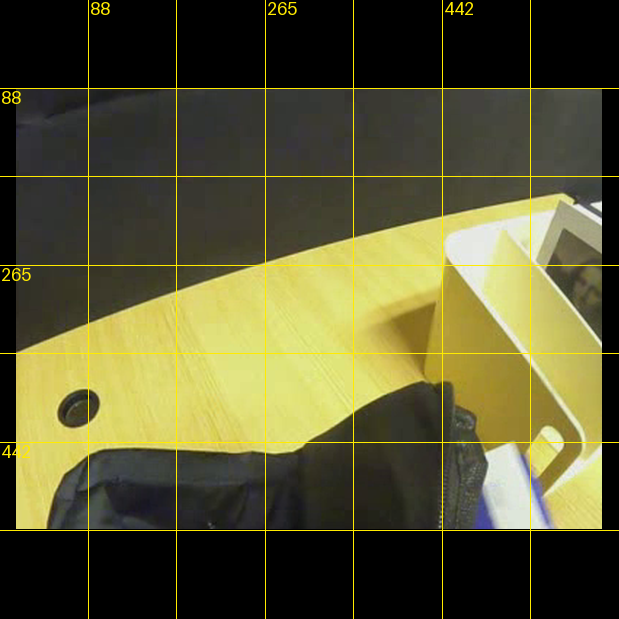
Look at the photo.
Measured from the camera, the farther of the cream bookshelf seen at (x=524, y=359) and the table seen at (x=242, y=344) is the table.
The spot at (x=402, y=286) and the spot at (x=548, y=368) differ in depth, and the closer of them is the spot at (x=548, y=368).
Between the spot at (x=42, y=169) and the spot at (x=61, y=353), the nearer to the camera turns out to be the spot at (x=42, y=169).
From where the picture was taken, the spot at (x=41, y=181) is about 40 cm away.
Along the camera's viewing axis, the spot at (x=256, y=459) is 39 cm out.
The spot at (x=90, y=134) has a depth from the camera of 40 cm.
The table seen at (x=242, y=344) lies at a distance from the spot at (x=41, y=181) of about 32 cm.
